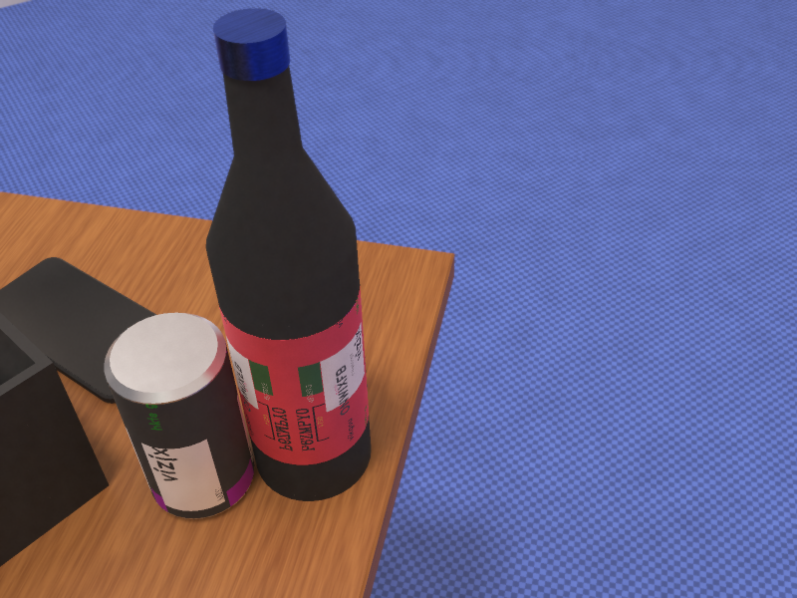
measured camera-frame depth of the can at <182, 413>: 460 mm.
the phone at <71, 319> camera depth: 648 mm.
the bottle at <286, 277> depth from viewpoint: 409 mm.
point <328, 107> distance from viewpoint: 2243 mm.
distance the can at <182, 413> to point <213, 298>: 223 mm.
